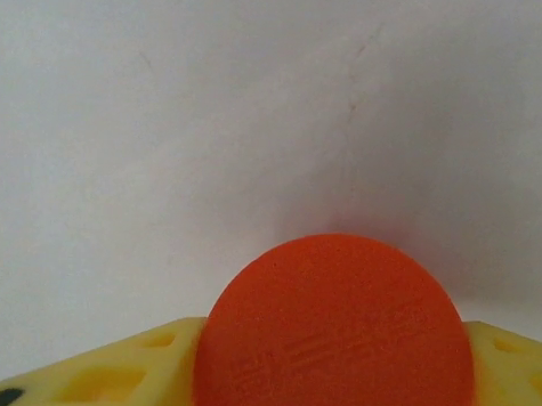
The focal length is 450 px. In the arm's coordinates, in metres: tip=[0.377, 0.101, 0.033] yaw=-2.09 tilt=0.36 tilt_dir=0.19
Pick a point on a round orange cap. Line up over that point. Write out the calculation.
Round orange cap: at (332, 349)
Where the gripper would land: (336, 344)
Offset right in the picture ~ 0.002 m
Offset up in the picture ~ 0.007 m
Picture right, in the arm's axes = (cos(yaw), sin(yaw)) = (cos(-2.09), sin(-2.09)) = (-0.496, -0.868)
Picture up, in the arm's axes = (-sin(yaw), cos(yaw)) = (0.868, -0.496)
Move = offset right * picture right + offset up * picture up = 0.002 * (-0.496, -0.868) + 0.007 * (0.868, -0.496) = (0.005, -0.005) m
Target = tip + move = (0.377, 0.101) + (0.005, -0.005) = (0.382, 0.096) m
Distance to move = sqrt(0.005**2 + (-0.005)**2) = 0.007 m
Already lined up (within 0.02 m)? 0.007 < 0.02, so yes
